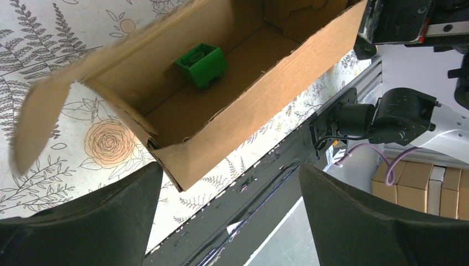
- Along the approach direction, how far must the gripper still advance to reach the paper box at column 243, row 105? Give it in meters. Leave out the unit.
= 0.019
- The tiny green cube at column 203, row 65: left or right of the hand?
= left
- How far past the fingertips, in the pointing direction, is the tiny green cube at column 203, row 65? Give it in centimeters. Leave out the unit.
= 9.4
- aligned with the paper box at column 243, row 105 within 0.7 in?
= No
